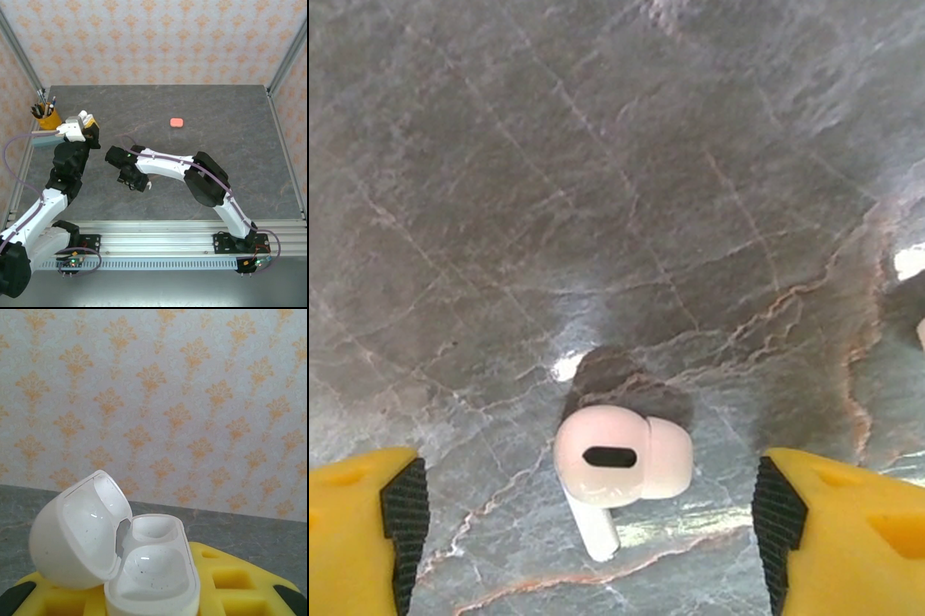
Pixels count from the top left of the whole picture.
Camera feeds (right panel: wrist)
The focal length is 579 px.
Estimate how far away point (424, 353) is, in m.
0.098
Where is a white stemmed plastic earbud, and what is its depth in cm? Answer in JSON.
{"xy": [618, 461], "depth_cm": 8.6}
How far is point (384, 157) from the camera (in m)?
0.085
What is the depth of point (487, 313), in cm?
9.3
